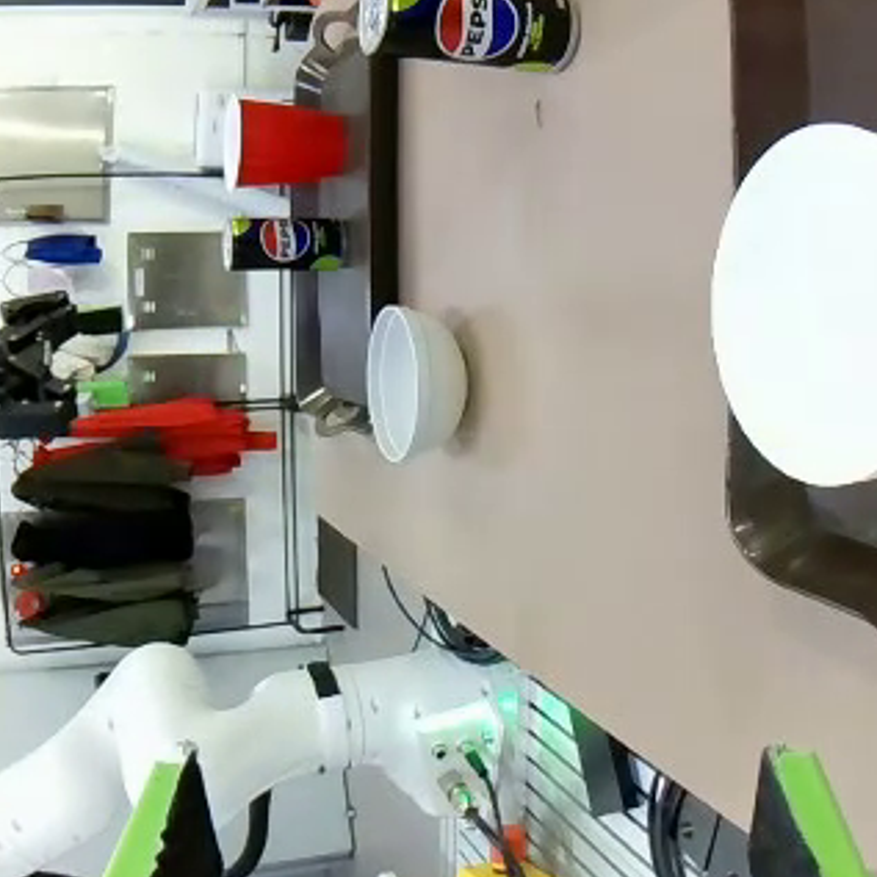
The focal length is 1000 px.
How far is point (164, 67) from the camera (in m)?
3.93
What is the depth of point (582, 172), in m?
0.54
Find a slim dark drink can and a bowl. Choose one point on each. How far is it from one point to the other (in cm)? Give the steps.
Slim dark drink can: at (427, 15), depth ≈ 48.6 cm
Bowl: at (413, 358), depth ≈ 71.4 cm
Offset in the image plane ≈ 15.5 cm
Depth offset = 71.4 - 48.6 = 22.8 cm
Distance = √(offset in the image plane² + depth offset²) = √(15.5² + 22.8²) = 27.6 cm
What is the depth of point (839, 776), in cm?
37.2
